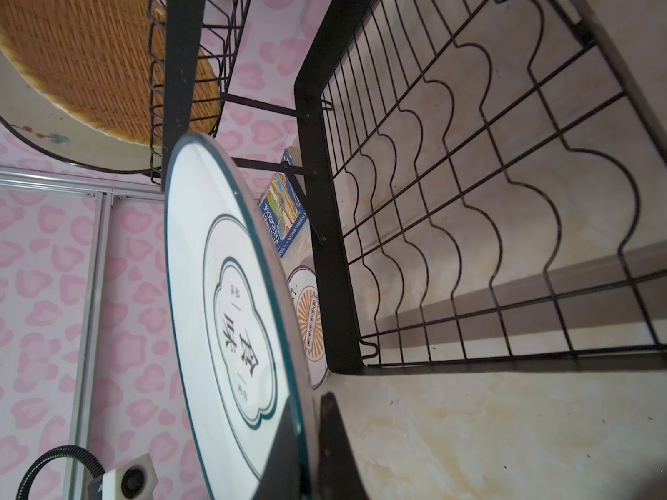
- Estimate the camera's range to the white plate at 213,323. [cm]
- 17.9 cm
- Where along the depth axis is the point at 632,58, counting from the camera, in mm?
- 183 mm
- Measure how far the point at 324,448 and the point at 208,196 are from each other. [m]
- 0.119 m
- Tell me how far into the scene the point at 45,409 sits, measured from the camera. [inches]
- 20.3 in
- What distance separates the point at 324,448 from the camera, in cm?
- 6.8 cm
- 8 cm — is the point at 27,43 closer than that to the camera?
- no
